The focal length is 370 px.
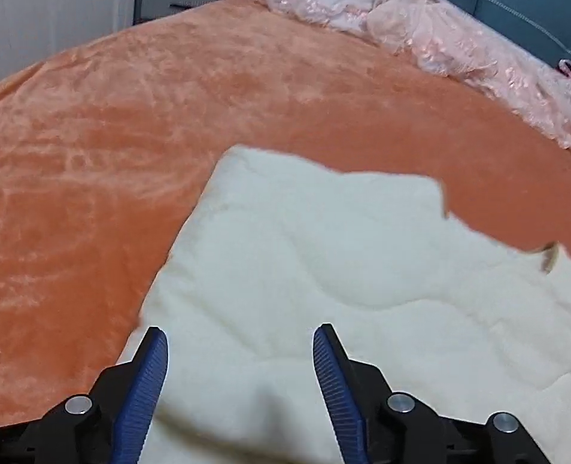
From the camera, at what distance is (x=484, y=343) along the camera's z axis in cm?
18.0

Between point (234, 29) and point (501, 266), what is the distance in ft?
2.28

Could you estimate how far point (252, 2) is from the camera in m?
1.01

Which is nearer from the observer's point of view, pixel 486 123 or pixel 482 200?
pixel 482 200

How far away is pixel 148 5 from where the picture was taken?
131.7cm

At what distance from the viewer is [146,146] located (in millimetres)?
307

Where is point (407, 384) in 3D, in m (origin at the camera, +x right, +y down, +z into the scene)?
(0.058, 0.069, 0.155)

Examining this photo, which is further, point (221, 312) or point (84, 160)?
point (84, 160)

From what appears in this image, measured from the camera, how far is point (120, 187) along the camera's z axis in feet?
0.86

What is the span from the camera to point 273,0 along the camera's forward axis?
38.03 inches

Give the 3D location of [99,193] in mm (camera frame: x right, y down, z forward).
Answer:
(-138, -29, 250)

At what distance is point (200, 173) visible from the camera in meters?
0.30

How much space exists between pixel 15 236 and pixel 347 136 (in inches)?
14.24

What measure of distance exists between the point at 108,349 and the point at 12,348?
0.06 metres

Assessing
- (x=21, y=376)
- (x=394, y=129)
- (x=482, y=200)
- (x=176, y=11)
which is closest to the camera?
(x=21, y=376)

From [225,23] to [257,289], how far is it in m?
0.73

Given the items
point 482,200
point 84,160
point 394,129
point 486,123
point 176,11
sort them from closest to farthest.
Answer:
point 84,160 → point 482,200 → point 394,129 → point 486,123 → point 176,11

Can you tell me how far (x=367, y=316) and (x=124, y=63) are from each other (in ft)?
1.49

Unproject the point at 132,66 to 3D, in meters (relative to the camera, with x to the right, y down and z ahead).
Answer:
(-0.200, -0.226, 0.433)

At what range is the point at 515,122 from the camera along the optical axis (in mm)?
844

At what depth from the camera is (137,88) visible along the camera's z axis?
38.8 cm

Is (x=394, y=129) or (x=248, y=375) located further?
(x=394, y=129)

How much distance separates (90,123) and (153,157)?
8.8cm
